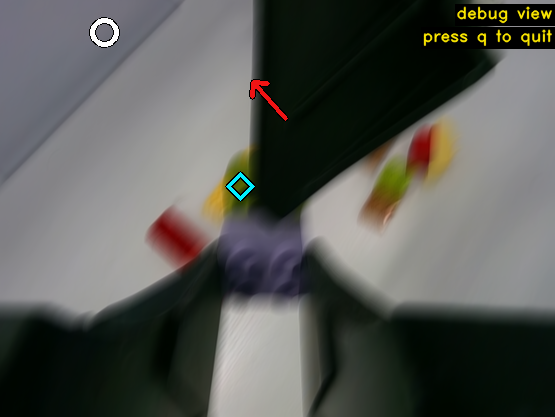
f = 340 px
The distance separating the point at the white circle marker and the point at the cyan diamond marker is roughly 55.5cm.
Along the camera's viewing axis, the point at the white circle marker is 53.7cm out.
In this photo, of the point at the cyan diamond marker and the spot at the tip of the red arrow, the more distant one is the spot at the tip of the red arrow.
